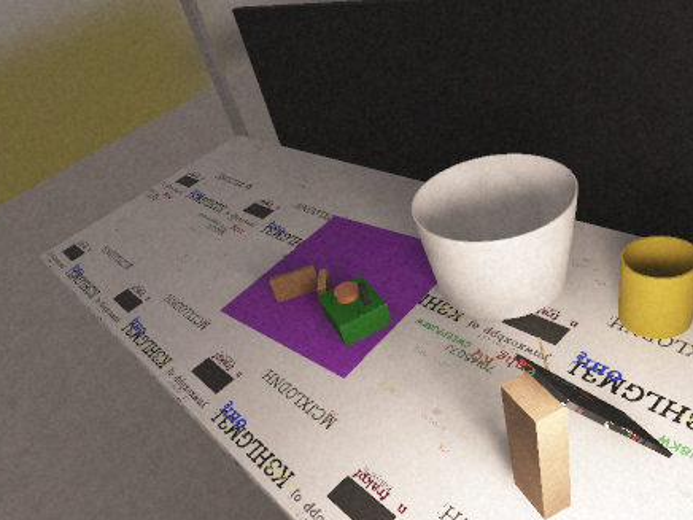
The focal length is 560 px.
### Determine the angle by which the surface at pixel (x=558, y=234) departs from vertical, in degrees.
6

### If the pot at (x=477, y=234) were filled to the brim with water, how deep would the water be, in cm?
15

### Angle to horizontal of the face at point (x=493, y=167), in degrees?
85

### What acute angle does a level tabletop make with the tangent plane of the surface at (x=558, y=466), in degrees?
90

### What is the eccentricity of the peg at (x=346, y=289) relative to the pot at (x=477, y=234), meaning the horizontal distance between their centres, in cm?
24

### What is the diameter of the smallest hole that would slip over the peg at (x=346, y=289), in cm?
4

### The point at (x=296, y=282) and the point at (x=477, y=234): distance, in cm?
32

